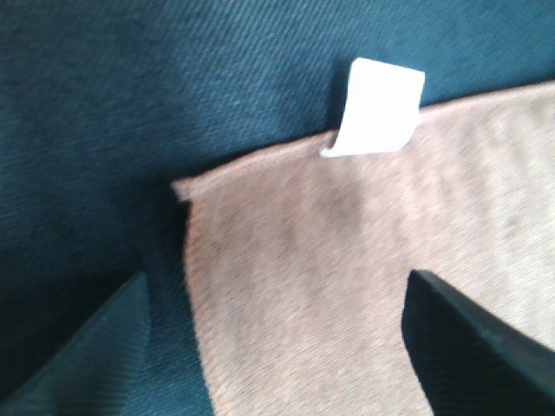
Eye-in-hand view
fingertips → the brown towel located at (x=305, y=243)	0.020 m
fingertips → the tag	0.074 m
